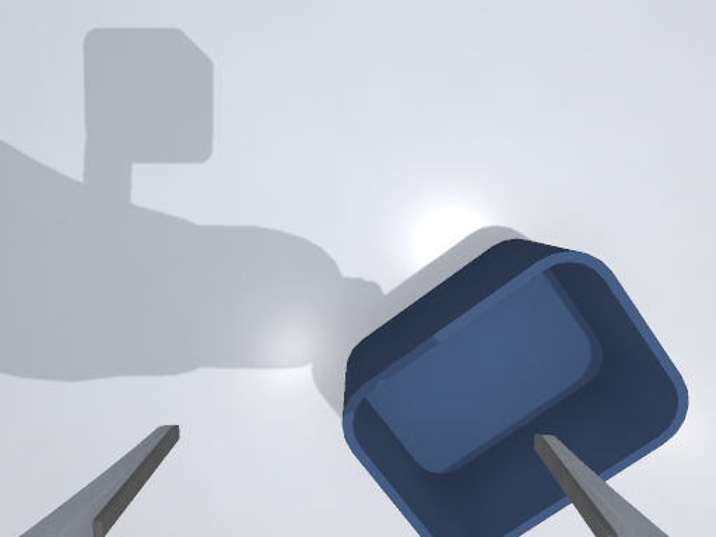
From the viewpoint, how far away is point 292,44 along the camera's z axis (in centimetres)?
21.0

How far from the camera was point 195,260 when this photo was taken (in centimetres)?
22.7

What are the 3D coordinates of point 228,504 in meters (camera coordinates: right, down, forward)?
(-0.075, 0.136, 0.249)

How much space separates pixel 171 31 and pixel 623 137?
23.1 cm

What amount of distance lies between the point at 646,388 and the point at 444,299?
0.329ft

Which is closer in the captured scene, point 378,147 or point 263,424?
point 378,147

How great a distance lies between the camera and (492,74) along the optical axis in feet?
0.697

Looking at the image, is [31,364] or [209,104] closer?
[209,104]

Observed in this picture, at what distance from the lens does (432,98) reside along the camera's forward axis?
214 mm

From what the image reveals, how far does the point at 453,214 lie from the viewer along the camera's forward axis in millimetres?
223

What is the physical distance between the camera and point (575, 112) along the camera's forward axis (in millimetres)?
215

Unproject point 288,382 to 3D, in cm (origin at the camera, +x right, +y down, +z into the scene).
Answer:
(-3.8, 6.3, 23.7)

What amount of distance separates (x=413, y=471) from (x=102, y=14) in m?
0.276

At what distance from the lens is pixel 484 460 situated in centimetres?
23.4

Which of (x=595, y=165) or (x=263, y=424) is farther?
(x=263, y=424)

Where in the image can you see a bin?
(506,390)

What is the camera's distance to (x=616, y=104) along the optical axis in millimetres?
215

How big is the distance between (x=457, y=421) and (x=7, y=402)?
25.1cm
